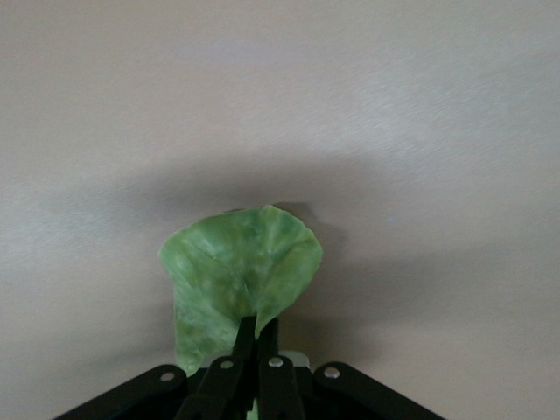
<question>Compute the depth of the spot at pixel (x=62, y=116) in camera coordinates. In meters, please. Roughly is fine. Leave out the unit.</question>
<answer>0.17</answer>
<question>farther from camera: the leaf at (x=241, y=271) or the spot at pixel (x=64, y=300)?</question>
<answer>spot at pixel (x=64, y=300)</answer>
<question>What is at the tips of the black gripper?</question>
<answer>A green, lettuce-like leaf</answer>
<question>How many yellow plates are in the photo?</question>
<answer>There are no yellow plates in the photo.</answer>
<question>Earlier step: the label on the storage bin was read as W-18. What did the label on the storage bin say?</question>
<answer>W-18</answer>
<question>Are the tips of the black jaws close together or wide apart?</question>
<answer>Close together</answer>
